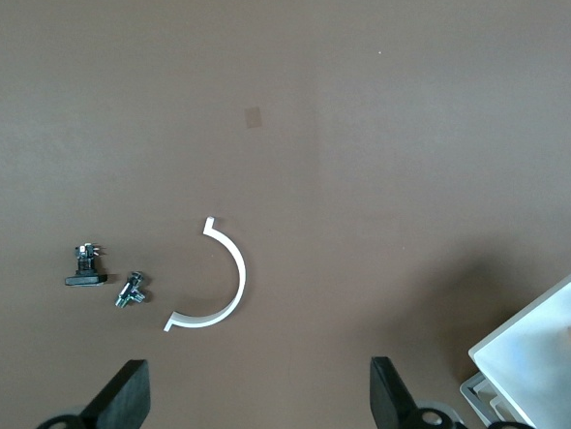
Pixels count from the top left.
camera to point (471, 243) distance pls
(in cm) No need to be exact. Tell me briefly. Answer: 61 cm, roughly.
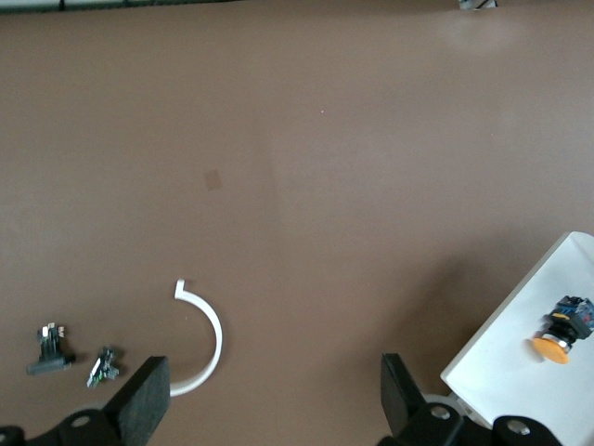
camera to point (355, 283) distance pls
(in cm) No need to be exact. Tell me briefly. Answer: 62 cm, roughly.
